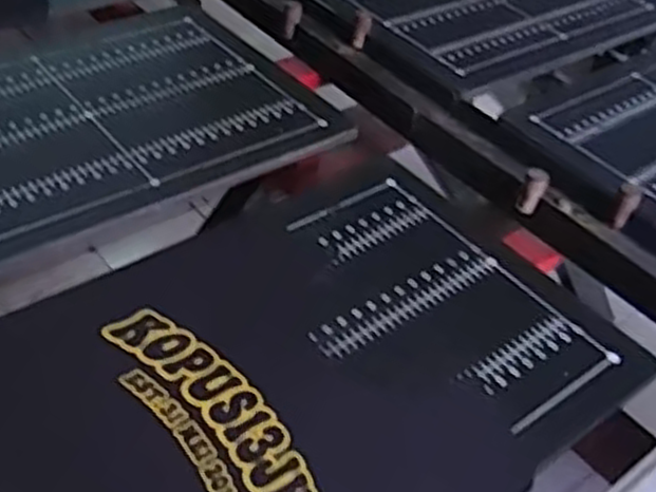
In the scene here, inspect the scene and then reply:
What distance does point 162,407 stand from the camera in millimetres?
706

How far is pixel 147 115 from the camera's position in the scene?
1.014 metres

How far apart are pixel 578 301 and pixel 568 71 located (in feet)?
1.561

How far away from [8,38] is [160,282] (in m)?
0.496

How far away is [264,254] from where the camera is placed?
0.862m

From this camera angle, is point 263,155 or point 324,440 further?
point 263,155

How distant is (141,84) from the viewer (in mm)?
1044

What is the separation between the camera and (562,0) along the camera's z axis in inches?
55.90

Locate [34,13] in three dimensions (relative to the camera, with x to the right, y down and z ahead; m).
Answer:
(-0.419, -0.333, 1.123)

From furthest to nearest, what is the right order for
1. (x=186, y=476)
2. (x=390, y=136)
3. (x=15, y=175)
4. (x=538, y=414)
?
(x=390, y=136) → (x=15, y=175) → (x=538, y=414) → (x=186, y=476)

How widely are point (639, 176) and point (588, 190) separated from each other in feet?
0.462

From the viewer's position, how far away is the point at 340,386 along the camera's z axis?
0.755m

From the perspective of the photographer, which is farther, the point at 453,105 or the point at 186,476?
the point at 453,105

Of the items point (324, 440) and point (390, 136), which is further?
point (390, 136)

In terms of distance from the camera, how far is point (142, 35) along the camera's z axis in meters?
1.140

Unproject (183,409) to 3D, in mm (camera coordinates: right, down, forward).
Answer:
(-127, 143, 707)

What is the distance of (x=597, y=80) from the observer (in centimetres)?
123.3

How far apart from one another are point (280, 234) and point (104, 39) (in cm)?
45.3

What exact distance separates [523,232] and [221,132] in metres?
0.378

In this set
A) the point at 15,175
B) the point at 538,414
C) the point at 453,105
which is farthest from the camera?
the point at 453,105

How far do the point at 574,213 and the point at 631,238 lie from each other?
68 mm

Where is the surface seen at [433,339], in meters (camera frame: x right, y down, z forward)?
(0.103, 0.092, 0.813)

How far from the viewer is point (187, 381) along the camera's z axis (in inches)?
28.70
